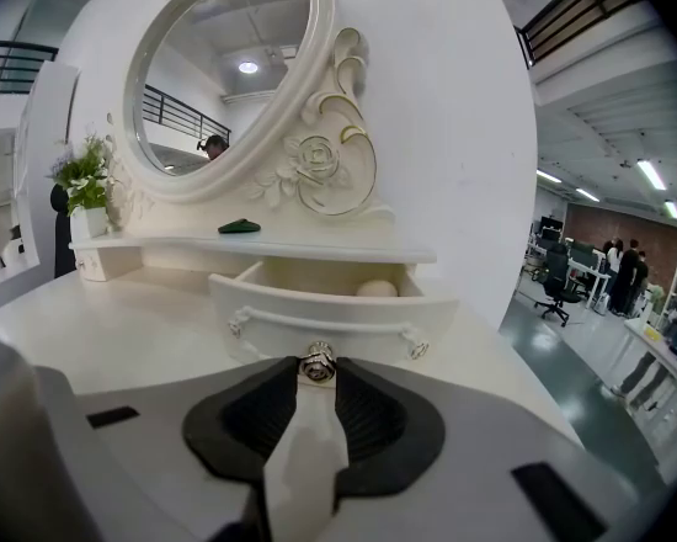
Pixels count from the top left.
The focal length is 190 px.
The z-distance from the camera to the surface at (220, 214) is 11.1in.
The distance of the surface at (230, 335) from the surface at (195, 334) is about 3.3in.
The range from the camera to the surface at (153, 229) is 11.5in.
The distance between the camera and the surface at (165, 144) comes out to 9.9in.
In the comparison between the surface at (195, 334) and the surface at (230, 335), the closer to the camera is the surface at (230, 335).
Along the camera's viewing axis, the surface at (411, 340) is 4.9in out.
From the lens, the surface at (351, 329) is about 4.6in away.
